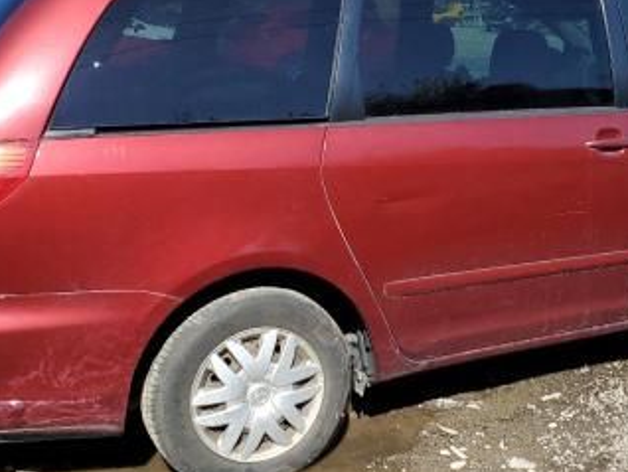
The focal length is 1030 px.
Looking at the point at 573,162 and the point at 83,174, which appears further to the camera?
the point at 573,162

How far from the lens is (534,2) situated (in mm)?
3920

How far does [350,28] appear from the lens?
3604 mm

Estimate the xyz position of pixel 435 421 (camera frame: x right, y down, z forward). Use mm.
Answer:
(497, 759, 4181)

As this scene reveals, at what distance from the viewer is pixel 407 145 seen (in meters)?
3.62

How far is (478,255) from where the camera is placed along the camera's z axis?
12.5 feet

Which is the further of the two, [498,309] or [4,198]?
[498,309]

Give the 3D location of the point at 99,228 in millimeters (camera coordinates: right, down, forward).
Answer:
(-662, -24, 3273)

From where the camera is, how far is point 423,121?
367 cm

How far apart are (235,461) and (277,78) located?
1.33 m

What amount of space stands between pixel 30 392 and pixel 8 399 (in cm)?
7

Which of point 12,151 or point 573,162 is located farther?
point 573,162

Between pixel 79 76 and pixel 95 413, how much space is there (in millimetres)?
1099

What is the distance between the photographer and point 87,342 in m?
3.36

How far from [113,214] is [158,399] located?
659mm

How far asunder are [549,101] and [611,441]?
1.33 meters

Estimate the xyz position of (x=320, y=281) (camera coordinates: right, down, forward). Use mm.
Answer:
(26, 160, 3643)

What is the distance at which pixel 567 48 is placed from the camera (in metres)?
3.95

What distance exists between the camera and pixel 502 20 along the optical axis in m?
3.87

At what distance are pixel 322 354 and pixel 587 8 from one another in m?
1.71

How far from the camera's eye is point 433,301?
150 inches
